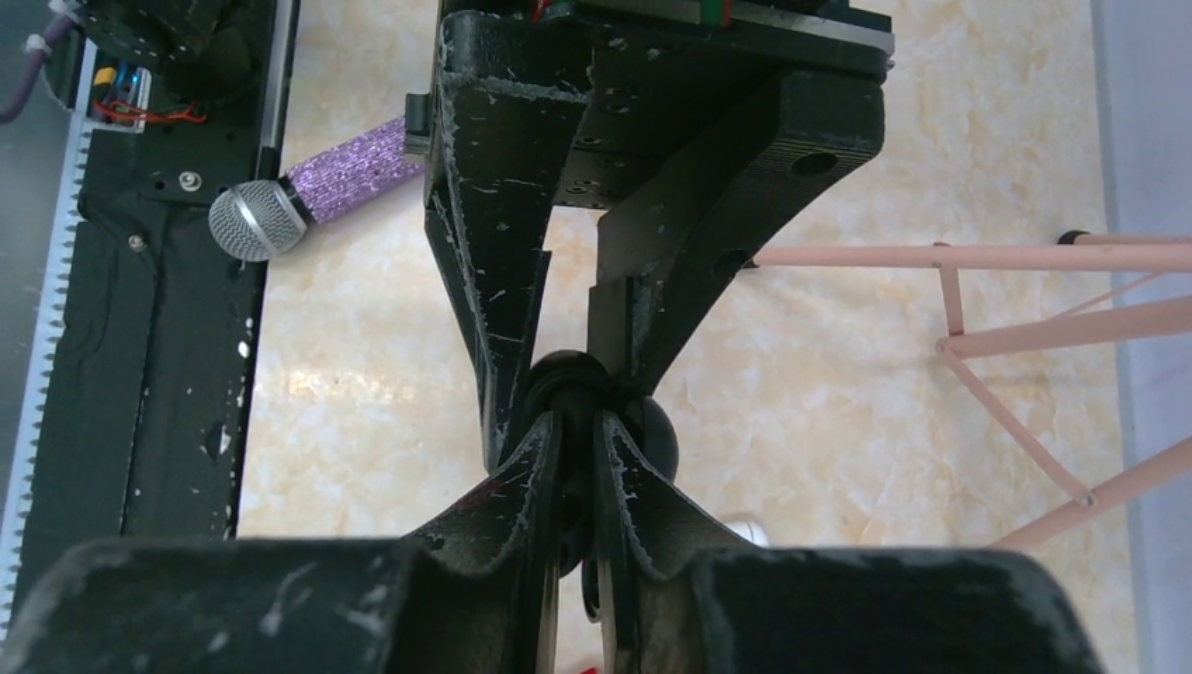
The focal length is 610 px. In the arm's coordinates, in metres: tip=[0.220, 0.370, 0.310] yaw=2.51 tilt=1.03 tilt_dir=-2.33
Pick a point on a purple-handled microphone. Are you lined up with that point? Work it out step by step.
Purple-handled microphone: pixel (262, 216)
Going straight down, the gripper lands at: (503, 429)
Offset right in the image: about -0.158 m
Offset up in the image: about 0.131 m
Image right, in the arm's axes = (cos(yaw), sin(yaw)) = (cos(2.51), sin(2.51)) = (-0.807, 0.590)
Image up, in the arm's axes = (-sin(yaw), cos(yaw)) = (-0.590, -0.807)
Move = offset right * image right + offset up * image up = -0.158 * (-0.807, 0.590) + 0.131 * (-0.590, -0.807) = (0.050, -0.199) m
Target = tip + move = (0.220, 0.370) + (0.050, -0.199) = (0.270, 0.171) m
Distance to move = sqrt(0.050^2 + (-0.199)^2) = 0.205 m
Lined up (within 0.02 m)? 0.205 >= 0.02, so no
